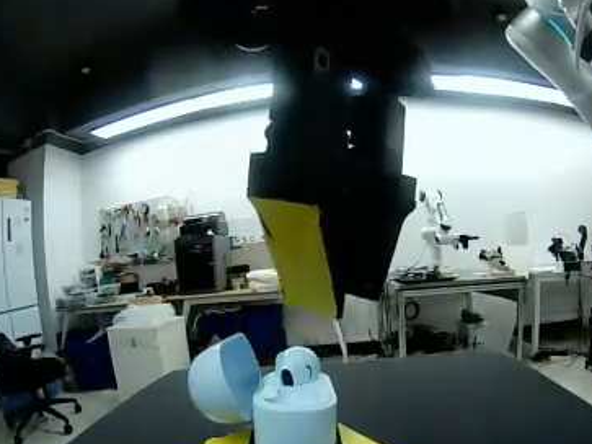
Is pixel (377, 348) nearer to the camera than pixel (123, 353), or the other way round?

Pixel (123, 353).

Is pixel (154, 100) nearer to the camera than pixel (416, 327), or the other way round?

Pixel (416, 327).

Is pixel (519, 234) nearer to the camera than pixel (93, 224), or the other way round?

Pixel (519, 234).

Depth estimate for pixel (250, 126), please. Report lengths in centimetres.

338 centimeters.

